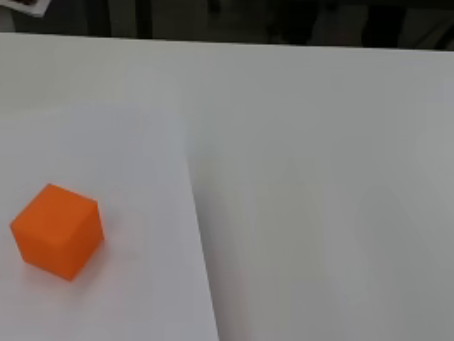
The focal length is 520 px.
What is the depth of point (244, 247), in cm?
47.4
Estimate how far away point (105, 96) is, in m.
0.626
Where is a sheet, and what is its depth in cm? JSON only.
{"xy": [120, 307], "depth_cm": 33.3}
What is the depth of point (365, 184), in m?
0.527
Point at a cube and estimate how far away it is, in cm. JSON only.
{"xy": [57, 230], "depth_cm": 32.9}
